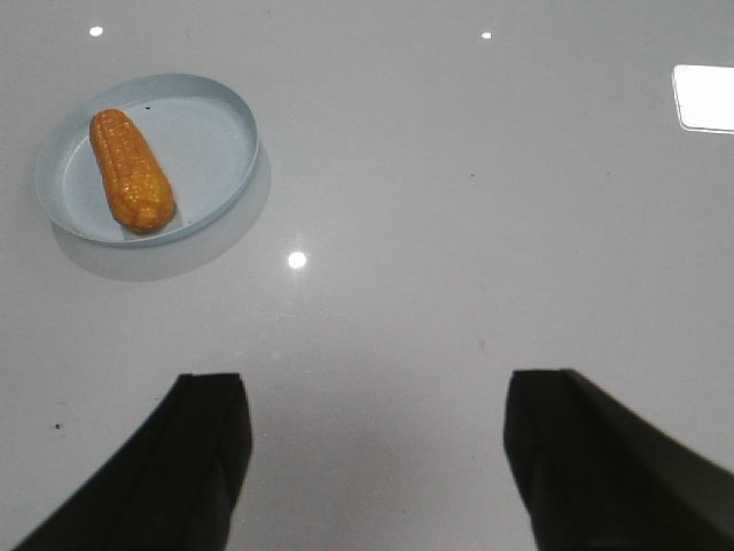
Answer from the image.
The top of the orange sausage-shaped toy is 4.4 cm above the table.
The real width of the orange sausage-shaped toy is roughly 4.2 cm.
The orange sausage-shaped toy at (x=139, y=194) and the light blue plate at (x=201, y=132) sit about 10.9 cm from each other.
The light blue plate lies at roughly 50.4 cm from the camera.
